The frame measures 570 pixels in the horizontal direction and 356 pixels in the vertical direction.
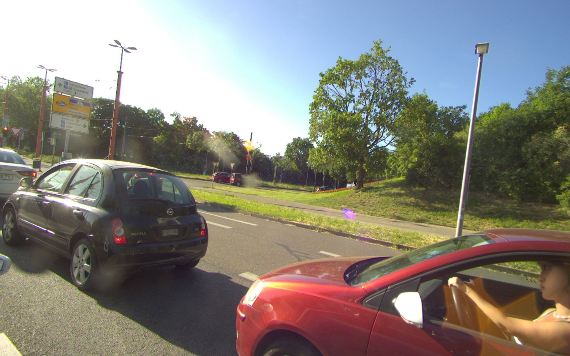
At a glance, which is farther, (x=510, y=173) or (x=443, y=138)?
(x=443, y=138)

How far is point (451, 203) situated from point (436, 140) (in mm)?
5065

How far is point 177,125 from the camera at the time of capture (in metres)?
74.0

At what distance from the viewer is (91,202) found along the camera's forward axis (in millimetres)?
3539

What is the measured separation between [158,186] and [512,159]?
69.5 ft

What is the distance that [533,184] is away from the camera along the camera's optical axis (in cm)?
1665

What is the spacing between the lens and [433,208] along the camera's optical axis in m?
17.5

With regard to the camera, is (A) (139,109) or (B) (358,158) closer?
(B) (358,158)

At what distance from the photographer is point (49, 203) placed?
402 centimetres

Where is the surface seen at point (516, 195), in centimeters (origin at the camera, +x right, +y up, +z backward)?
(1301, -53, -1657)

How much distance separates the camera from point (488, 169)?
18306mm

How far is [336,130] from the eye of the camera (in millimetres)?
20160

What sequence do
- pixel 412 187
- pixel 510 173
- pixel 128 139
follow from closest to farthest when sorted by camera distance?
pixel 510 173, pixel 412 187, pixel 128 139

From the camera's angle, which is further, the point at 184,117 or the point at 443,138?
the point at 184,117

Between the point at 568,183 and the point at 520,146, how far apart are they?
509 cm

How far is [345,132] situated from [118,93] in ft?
77.4

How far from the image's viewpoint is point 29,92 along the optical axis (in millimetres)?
66748

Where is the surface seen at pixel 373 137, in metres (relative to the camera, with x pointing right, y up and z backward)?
(6.10, 3.27, -20.45)

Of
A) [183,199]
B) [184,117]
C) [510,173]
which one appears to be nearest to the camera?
[183,199]

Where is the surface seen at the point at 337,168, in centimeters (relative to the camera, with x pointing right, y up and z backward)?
(732, 233, -4160)

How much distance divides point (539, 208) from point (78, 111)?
29.1 meters

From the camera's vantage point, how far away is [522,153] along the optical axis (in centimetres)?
1822

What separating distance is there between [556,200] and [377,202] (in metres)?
9.40
